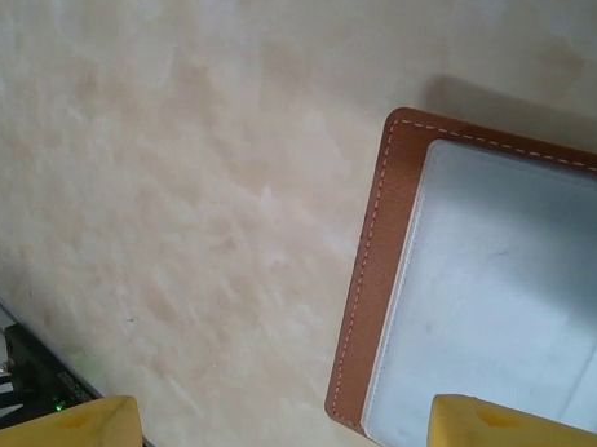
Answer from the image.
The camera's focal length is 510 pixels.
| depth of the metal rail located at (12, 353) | 0.387 m |
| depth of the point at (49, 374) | 0.346 m |
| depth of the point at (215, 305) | 0.220 m |
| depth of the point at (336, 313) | 0.176 m |
